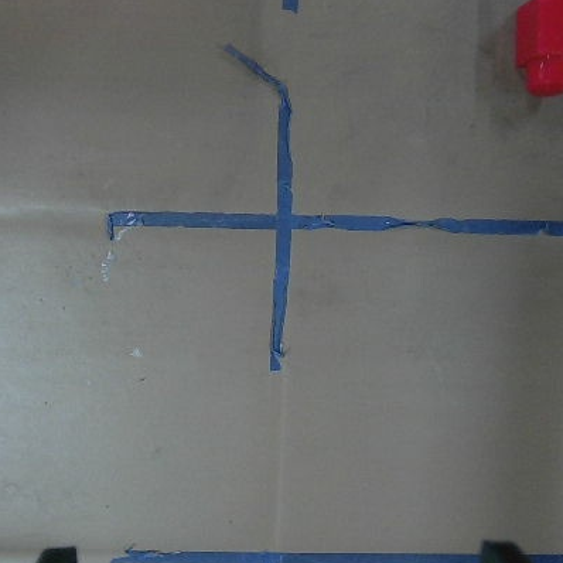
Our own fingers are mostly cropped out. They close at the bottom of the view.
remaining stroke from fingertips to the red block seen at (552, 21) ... 26cm
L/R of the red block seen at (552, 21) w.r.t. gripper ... Right
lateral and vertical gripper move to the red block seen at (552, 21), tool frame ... Right 19cm; up 21cm
